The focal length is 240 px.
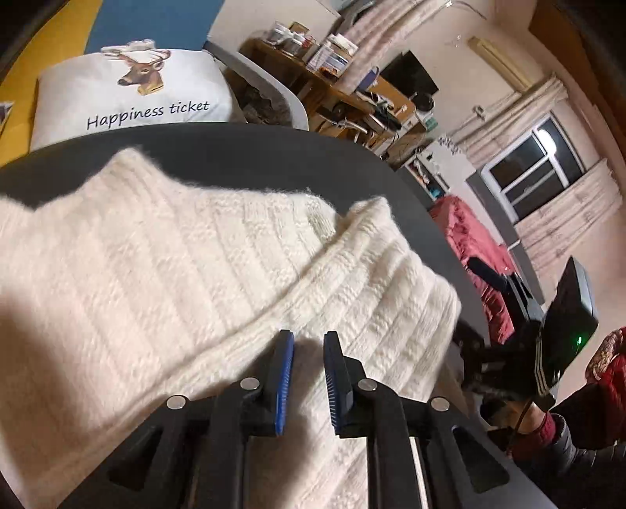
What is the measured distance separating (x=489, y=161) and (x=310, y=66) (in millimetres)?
2403

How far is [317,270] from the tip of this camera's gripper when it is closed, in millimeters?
39

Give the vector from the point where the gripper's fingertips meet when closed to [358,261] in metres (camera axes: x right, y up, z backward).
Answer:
(0.033, 0.043, -0.026)

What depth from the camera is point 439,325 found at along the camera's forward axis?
149 millimetres

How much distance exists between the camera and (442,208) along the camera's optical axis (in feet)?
5.439

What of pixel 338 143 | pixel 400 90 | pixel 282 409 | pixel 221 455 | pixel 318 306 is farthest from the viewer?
pixel 400 90

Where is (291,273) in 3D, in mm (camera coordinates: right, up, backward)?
(-10, 0, -137)

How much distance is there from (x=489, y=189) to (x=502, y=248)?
68.6 centimetres

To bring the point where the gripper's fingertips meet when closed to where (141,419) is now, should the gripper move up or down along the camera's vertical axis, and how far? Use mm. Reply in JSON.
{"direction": "down", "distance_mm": 21}

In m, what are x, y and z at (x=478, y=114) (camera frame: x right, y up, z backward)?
(1.876, 1.750, -1.706)

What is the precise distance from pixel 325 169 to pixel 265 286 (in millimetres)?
194

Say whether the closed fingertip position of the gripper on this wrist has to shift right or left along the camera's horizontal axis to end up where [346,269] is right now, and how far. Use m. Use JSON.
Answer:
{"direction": "right", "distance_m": 0.024}

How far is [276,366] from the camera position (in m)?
0.087

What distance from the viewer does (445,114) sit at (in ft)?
6.219

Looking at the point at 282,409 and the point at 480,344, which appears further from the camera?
the point at 480,344

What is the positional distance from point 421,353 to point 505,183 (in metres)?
3.062

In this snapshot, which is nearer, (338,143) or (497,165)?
(338,143)

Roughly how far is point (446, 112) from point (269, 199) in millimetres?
2883

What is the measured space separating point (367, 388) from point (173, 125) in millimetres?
227

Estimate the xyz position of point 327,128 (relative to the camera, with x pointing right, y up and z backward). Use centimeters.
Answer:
(8.4, 63.4, -91.5)

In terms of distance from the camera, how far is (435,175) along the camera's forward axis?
2137 millimetres

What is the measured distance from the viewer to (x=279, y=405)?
0.226ft

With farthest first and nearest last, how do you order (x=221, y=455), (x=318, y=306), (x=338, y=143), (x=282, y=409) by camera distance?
(x=338, y=143) > (x=318, y=306) > (x=282, y=409) > (x=221, y=455)

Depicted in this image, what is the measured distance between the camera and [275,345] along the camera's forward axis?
0.101 m

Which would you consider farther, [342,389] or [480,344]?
[480,344]

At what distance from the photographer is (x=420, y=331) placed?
14.3 cm

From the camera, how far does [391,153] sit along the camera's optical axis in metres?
2.339
